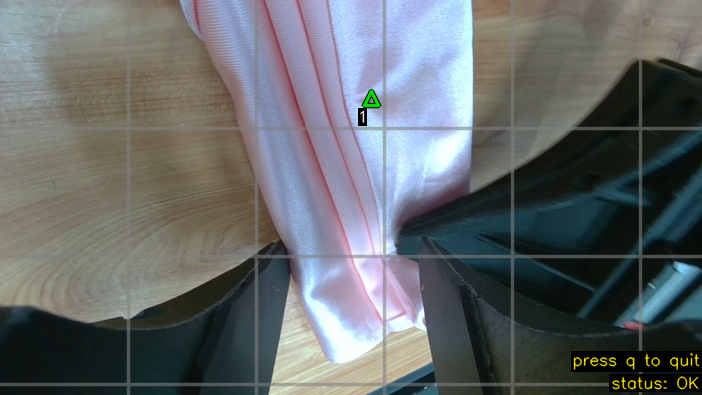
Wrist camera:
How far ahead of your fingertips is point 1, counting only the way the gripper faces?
3 cm
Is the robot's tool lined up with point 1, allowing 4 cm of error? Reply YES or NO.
NO
